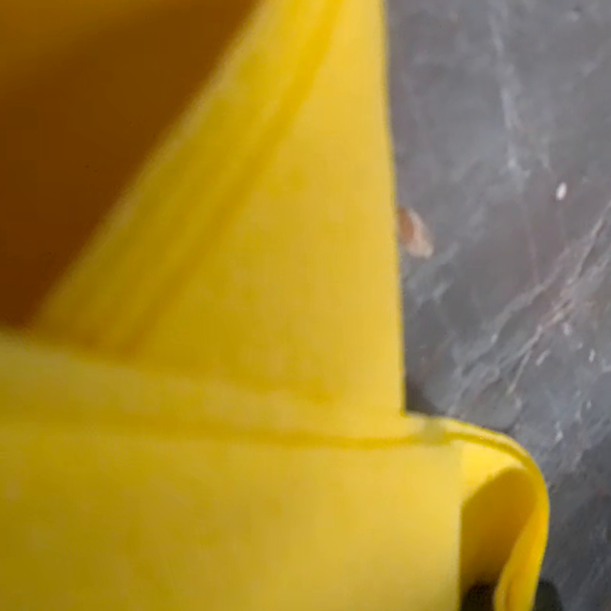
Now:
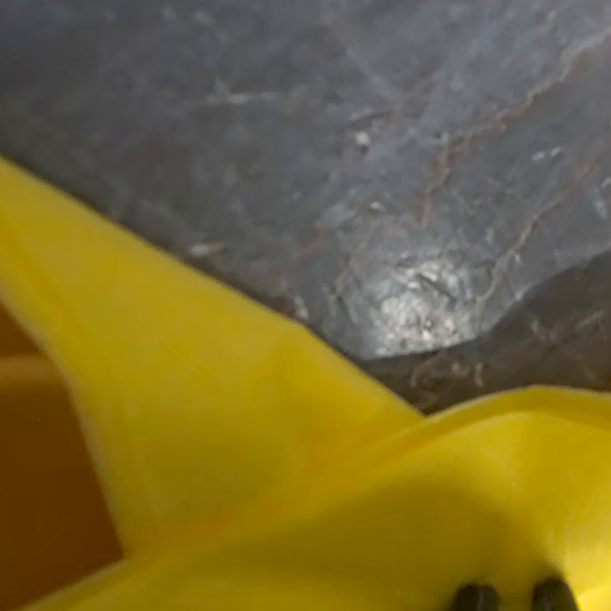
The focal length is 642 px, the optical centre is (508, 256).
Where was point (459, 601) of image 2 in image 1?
moved
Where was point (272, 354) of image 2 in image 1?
moved
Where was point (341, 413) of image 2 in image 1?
moved
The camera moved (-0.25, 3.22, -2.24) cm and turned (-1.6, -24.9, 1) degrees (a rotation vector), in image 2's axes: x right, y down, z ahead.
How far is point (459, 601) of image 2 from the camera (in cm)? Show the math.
Match in image 1: it moved, so can't triangulate
Depth by eye ≈ 8.7 cm
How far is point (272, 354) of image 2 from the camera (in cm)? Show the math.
Match in image 1: it moved, so can't triangulate
Depth by eye ≈ 7.4 cm
